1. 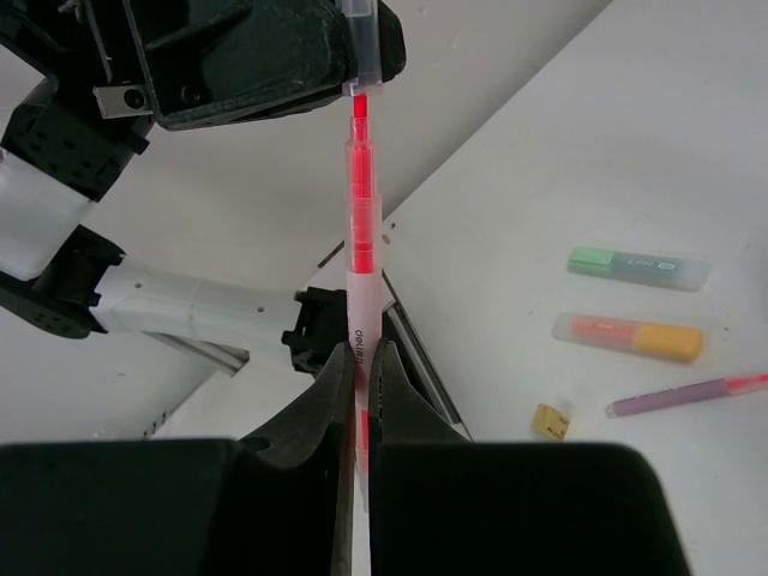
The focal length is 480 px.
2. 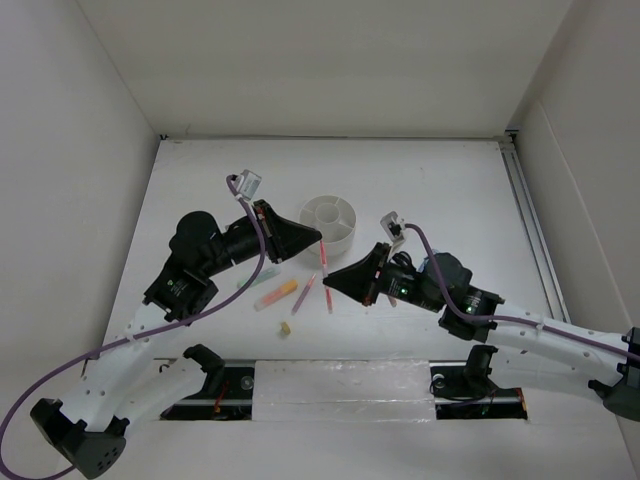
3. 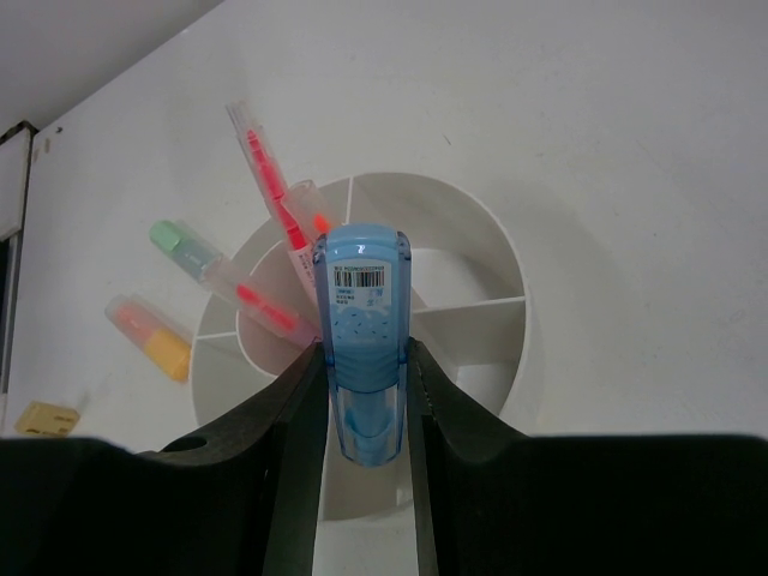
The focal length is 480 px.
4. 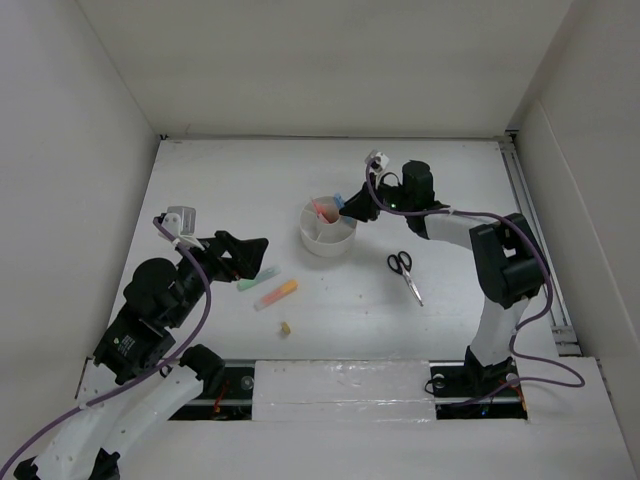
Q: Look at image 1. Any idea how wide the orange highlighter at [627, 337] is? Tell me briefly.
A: Maybe 1.0 inches.
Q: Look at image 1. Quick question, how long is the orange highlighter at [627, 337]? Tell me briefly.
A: I'd put the orange highlighter at [627, 337] at 4.7 inches.
